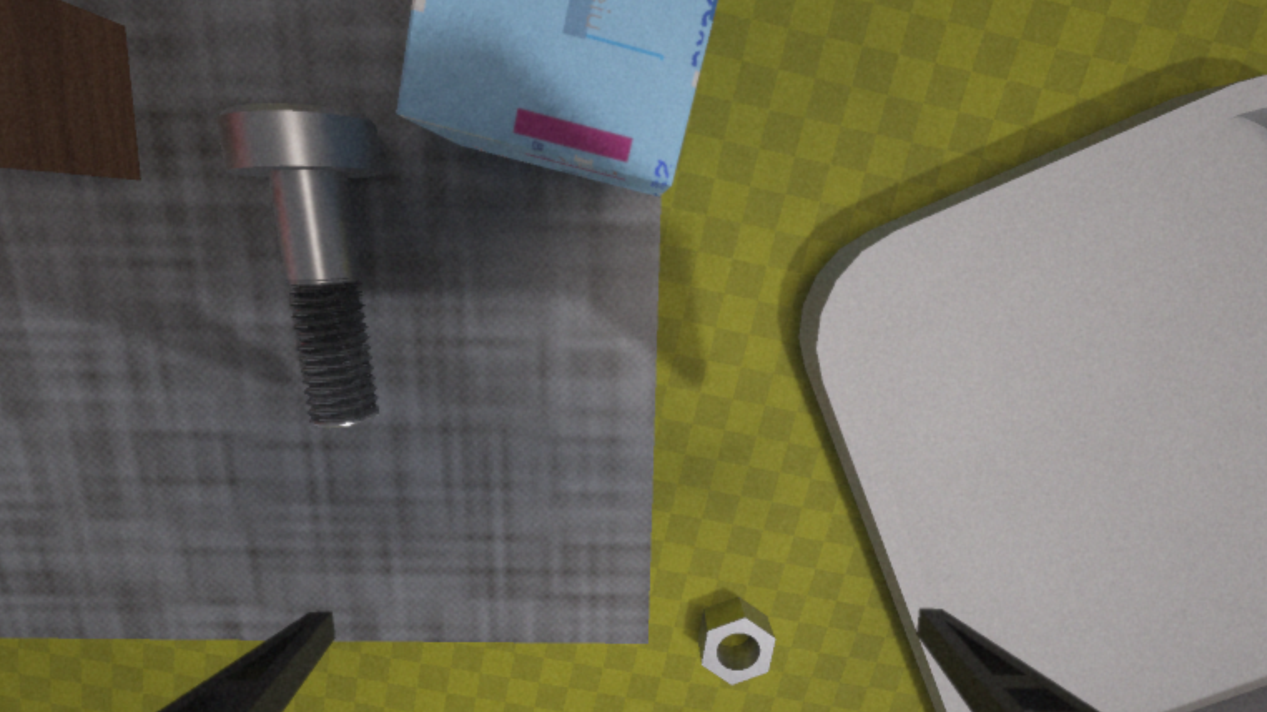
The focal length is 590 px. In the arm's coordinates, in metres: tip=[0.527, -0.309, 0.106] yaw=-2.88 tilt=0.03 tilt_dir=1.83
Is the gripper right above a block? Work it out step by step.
Block: pixel (27, 80)
Going straight down, the gripper lands at: (627, 461)
Offset right in the picture ~ -0.116 m
Offset up in the picture ~ 0.091 m
Picture right, in the arm's axes = (cos(yaw), sin(yaw)) = (cos(-2.88), sin(-2.88)) = (-0.966, -0.259)
Picture up, in the arm's axes = (-sin(yaw), cos(yaw)) = (0.259, -0.966)
Move = offset right * picture right + offset up * picture up = -0.116 * (-0.966, -0.259) + 0.091 * (0.259, -0.966) = (0.136, -0.058) m
New position = tip + move = (0.527, -0.309) + (0.136, -0.058) = (0.663, -0.367) m
Length of the move = sqrt(0.136**2 + (-0.058)**2) = 0.148 m
Lined up (within 0.02 m)? 0.148 >= 0.02, so no
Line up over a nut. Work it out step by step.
Nut: pixel (742, 654)
Going straight down, the gripper lands at: (627, 461)
Offset right in the picture ~ 0.035 m
Offset up in the picture ~ -0.059 m
Picture right, in the arm's axes = (cos(yaw), sin(yaw)) = (cos(-2.88), sin(-2.88)) = (-0.966, -0.259)
Picture up, in the arm's axes = (-sin(yaw), cos(yaw)) = (0.259, -0.966)
Move = offset right * picture right + offset up * picture up = 0.035 * (-0.966, -0.259) + (-0.059) * (0.259, -0.966) = (-0.049, 0.048) m
New position = tip + move = (0.527, -0.309) + (-0.049, 0.048) = (0.478, -0.261) m
Length of the move = sqrt((-0.049)**2 + 0.048**2) = 0.069 m
Lined up to begin with (within 0.02 m)? 0.069 >= 0.02, so no
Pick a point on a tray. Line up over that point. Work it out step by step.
Tray: pixel (1113, 418)
Going straight down, the gripper lands at: (627, 461)
Offset right in the picture ~ 0.132 m
Offset up in the picture ~ 0.013 m
Picture right, in the arm's axes = (cos(yaw), sin(yaw)) = (cos(-2.88), sin(-2.88)) = (-0.966, -0.259)
Picture up, in the arm's axes = (-sin(yaw), cos(yaw)) = (0.259, -0.966)
Move = offset right * picture right + offset up * picture up = 0.132 * (-0.966, -0.259) + 0.013 * (0.259, -0.966) = (-0.124, -0.047) m
New position = tip + move = (0.527, -0.309) + (-0.124, -0.047) = (0.403, -0.356) m
Length of the move = sqrt((-0.124)**2 + (-0.047)**2) = 0.133 m
Lined up to begin with (within 0.02 m)? 0.133 >= 0.02, so no
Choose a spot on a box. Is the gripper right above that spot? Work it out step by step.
Box: pixel (561, 67)
Going straight down, the gripper lands at: (627, 461)
Offset right in the picture ~ -0.010 m
Offset up in the picture ~ 0.090 m
Picture right, in the arm's axes = (cos(yaw), sin(yaw)) = (cos(-2.88), sin(-2.88)) = (-0.966, -0.259)
Picture up, in the arm's axes = (-sin(yaw), cos(yaw)) = (0.259, -0.966)
Move = offset right * picture right + offset up * picture up = -0.010 * (-0.966, -0.259) + 0.090 * (0.259, -0.966) = (0.033, -0.084) m
New position = tip + move = (0.527, -0.309) + (0.033, -0.084) = (0.560, -0.393) m
Length of the move = sqrt(0.033**2 + (-0.084)**2) = 0.090 m
Lined up (within 0.02 m)? 0.090 >= 0.02, so no
